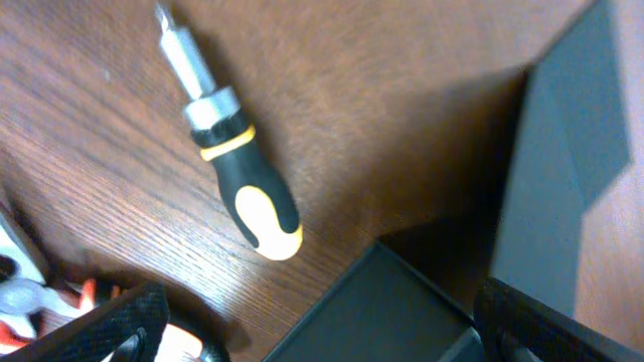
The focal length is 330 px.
(1) Is the pointing axis of your fingers within 0.65 inches of the screwdriver at pixel <254, 189>? (yes/no)
Solution: no
(2) Ignoring left-right and up-down, how far ahead of the fingers along the gripper's axis is the screwdriver at pixel <254, 189>? Roughly is fine. Write numbers in words.
Solution: two inches
